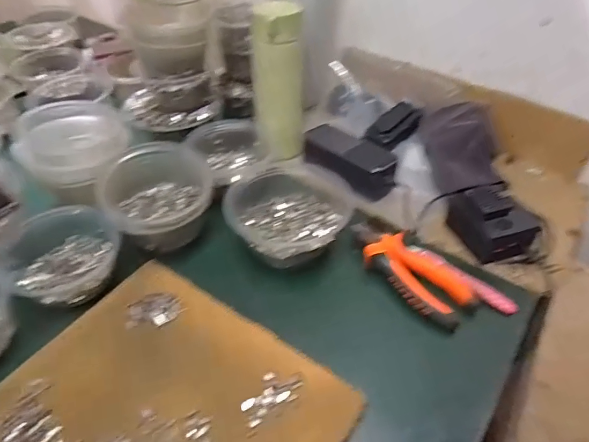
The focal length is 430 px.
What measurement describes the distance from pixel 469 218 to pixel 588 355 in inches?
6.83

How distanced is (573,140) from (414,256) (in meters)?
0.300

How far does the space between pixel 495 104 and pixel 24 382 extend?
0.643 meters

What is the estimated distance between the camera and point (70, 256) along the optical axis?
0.466 metres

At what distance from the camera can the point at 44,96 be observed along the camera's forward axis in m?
0.659

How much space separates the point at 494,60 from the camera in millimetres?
612

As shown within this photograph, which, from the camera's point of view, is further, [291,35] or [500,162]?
[500,162]

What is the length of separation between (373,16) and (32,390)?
683 mm

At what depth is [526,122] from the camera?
0.594 meters

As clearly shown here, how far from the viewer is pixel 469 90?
0.610 m

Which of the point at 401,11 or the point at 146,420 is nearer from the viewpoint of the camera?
the point at 146,420

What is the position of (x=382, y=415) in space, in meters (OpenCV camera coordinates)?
(0.076, 0.169, 0.371)

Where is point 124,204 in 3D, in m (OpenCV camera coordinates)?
(-0.194, -0.019, 0.488)

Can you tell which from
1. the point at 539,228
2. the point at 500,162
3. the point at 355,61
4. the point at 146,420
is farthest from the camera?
the point at 355,61

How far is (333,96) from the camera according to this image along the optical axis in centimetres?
72.5

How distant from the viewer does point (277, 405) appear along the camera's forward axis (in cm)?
35.5

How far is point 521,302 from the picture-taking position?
1.446ft

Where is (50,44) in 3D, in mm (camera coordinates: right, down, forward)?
(-408, -296, 715)

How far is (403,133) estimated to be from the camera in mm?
636

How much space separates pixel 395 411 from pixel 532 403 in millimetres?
129

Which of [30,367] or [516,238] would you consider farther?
[516,238]

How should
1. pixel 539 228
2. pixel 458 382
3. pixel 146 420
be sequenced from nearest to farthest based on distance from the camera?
pixel 146 420
pixel 458 382
pixel 539 228

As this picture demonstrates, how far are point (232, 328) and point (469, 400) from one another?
8.77 inches
